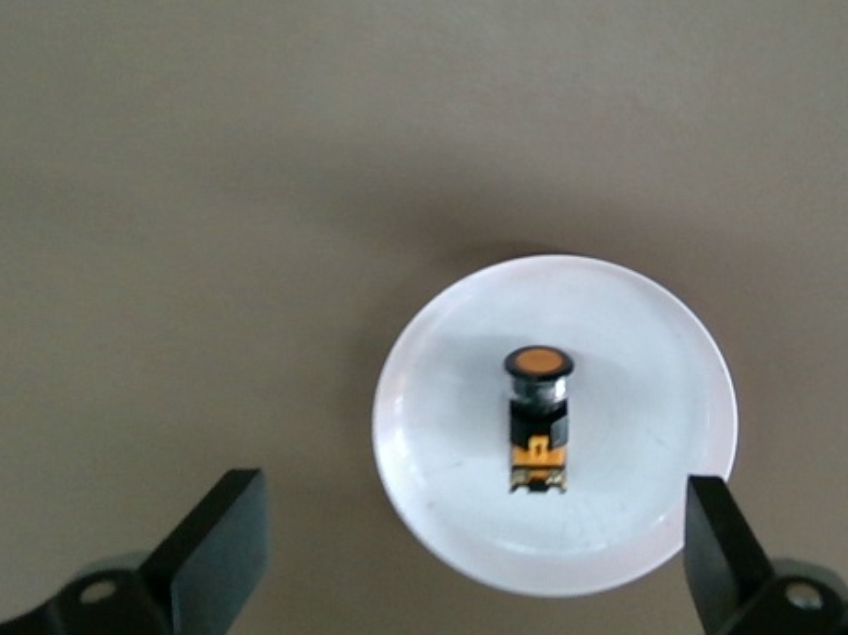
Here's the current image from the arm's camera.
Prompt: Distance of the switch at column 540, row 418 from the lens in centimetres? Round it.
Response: 35

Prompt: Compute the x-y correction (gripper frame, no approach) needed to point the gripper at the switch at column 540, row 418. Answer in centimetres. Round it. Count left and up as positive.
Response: (-2, -5)

